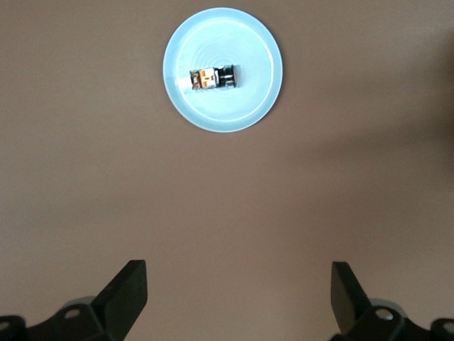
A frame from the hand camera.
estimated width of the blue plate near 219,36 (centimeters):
18.4
